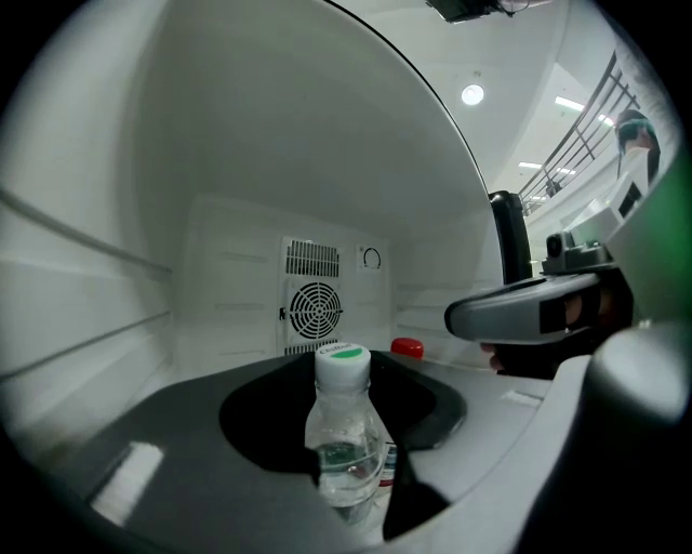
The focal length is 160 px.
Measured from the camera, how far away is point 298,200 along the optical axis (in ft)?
0.623

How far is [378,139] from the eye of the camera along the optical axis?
0.108 m

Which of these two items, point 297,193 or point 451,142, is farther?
point 297,193

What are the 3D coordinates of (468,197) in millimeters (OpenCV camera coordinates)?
(169, -99, 172)

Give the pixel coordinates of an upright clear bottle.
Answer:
(347, 427)

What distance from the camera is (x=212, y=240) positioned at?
0.516 ft

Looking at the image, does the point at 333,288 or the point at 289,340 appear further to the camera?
the point at 333,288

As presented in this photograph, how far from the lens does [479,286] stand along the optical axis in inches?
7.99

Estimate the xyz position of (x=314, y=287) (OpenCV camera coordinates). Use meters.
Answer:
(-0.036, 0.020, 0.224)

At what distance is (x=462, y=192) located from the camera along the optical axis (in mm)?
163

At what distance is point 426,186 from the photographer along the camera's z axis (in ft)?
0.536

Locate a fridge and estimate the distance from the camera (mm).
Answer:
(270, 162), 128 mm

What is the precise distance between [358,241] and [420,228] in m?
0.113

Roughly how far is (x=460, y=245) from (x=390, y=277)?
14.2cm

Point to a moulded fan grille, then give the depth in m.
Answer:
(315, 307), 0.217 m

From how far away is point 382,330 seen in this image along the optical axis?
0.299 m

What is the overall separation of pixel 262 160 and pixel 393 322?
0.331 m

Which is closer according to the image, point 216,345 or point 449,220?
point 216,345

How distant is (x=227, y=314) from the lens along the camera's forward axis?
0.162m

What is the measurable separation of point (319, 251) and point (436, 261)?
0.656 feet
